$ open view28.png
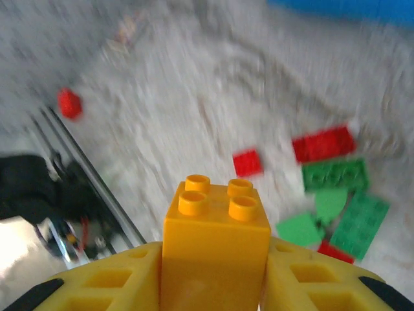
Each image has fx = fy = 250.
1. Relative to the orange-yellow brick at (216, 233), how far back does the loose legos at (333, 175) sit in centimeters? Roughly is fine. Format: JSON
{"result_cm": 20}
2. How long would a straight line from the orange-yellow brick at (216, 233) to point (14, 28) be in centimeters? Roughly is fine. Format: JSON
{"result_cm": 63}
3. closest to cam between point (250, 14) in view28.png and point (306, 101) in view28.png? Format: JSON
{"result": "point (306, 101) in view28.png"}
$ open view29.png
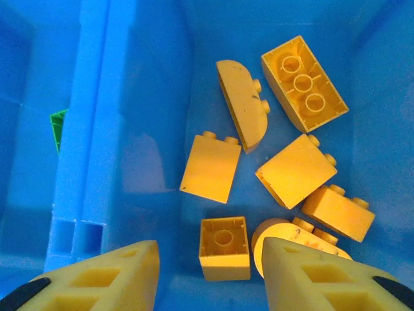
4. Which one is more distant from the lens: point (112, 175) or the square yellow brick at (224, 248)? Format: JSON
{"result": "square yellow brick at (224, 248)"}
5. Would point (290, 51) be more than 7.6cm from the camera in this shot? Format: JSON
{"result": true}
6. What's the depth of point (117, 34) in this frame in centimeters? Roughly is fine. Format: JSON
{"result_cm": 10}
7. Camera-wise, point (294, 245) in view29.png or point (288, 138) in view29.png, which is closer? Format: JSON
{"result": "point (294, 245) in view29.png"}
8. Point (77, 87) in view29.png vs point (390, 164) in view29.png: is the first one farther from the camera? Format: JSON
{"result": false}
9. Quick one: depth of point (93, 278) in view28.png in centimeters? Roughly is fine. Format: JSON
{"result_cm": 7}
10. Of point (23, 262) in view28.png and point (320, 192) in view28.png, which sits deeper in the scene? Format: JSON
{"result": "point (23, 262) in view28.png"}
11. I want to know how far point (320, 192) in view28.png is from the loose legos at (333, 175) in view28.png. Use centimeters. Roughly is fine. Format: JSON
{"result_cm": 3}
